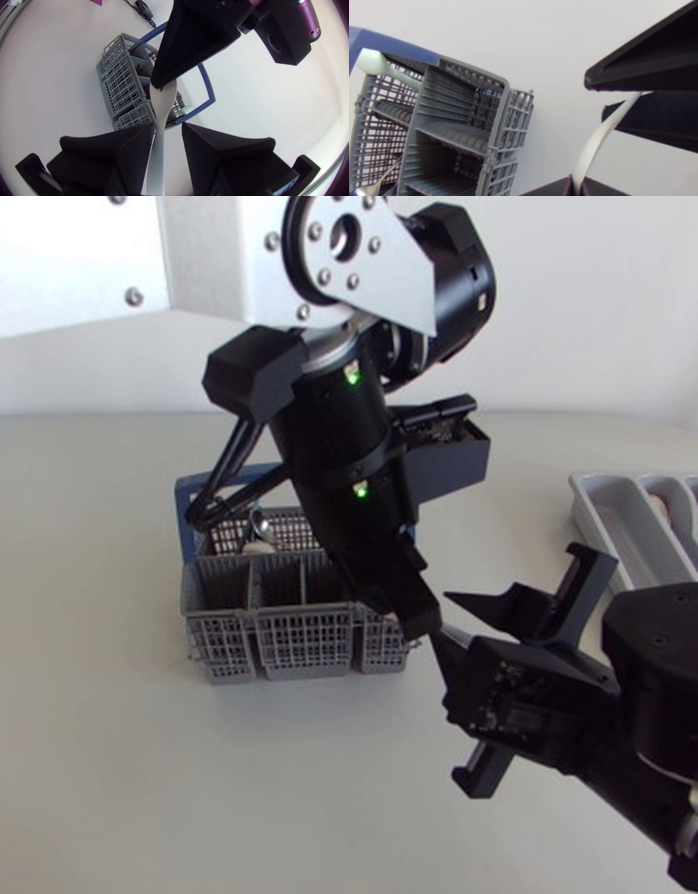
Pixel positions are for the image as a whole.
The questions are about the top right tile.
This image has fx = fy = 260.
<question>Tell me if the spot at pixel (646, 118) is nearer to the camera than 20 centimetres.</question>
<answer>yes</answer>
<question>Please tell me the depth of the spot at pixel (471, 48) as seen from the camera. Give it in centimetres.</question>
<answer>33.0</answer>
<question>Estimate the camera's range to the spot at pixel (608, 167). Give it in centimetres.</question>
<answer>27.4</answer>
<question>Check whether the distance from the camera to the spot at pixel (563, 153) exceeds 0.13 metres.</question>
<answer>yes</answer>
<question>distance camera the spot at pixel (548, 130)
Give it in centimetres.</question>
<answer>29.4</answer>
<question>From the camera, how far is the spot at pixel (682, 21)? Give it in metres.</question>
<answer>0.090</answer>
